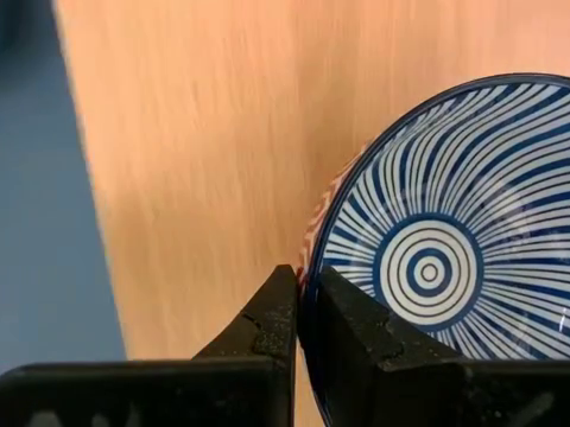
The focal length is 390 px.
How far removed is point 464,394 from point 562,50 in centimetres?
18.5

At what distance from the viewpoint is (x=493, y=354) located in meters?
0.138

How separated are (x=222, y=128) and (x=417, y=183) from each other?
0.071 meters

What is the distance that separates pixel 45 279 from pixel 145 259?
0.578ft

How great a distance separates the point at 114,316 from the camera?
0.277 meters

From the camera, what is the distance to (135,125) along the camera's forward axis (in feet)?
0.439

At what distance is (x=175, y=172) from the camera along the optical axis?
0.455ft

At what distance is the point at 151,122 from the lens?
13.5 centimetres

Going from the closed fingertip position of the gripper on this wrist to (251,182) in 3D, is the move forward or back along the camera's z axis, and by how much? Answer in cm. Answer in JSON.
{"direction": "forward", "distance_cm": 3.7}

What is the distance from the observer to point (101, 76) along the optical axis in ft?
0.426

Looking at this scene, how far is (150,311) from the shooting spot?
0.459 feet

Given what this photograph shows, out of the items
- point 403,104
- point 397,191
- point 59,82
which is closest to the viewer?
point 397,191

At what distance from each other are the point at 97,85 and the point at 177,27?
34mm

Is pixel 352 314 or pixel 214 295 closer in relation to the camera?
pixel 352 314

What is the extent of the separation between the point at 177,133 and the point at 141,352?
0.269 feet

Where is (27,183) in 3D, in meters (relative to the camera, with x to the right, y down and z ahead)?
(-0.178, -0.021, 0.256)

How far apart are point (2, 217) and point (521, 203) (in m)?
0.301

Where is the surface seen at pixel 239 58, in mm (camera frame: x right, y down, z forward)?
(-17, -56, 138)

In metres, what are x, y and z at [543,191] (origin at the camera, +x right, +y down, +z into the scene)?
(0.087, -0.007, 0.133)

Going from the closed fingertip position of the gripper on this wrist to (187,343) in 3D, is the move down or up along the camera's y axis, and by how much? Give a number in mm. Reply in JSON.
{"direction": "down", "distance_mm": 29}

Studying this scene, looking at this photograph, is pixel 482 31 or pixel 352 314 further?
pixel 482 31

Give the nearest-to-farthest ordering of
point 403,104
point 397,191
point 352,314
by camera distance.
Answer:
point 352,314, point 397,191, point 403,104

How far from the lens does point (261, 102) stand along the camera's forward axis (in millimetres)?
143

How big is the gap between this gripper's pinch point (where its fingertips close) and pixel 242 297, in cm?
4.6

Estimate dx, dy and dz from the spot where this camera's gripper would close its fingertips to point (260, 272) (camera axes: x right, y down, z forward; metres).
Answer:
(-0.015, 0.002, 0.039)

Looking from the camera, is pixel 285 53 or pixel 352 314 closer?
pixel 352 314

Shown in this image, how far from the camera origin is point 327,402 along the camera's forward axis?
8.4 centimetres
